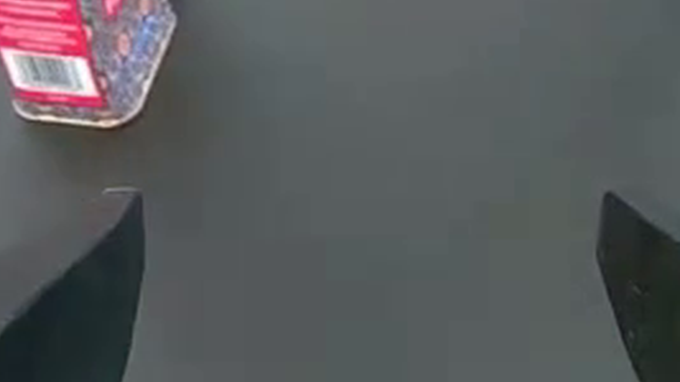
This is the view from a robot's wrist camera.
> Which one is closer to the lens, point <118, 314> or point <187, 365>, in this image?
point <118, 314>
> Does point <39, 171> appear closer to the camera than point <576, 14> in this picture? True or false?
True.
> depth from camera for point <564, 128>
(in cm) A rough figure will do.
29
> depth from camera for point <637, 243>
(in cm) A rough figure will do.
10
> Find the distance between point <207, 6> and the camera. (in cm) A rough figure will do.
33
> Let me check the distance from point <637, 243> to point <187, 365>. (in cm) A rough figure will do.
16
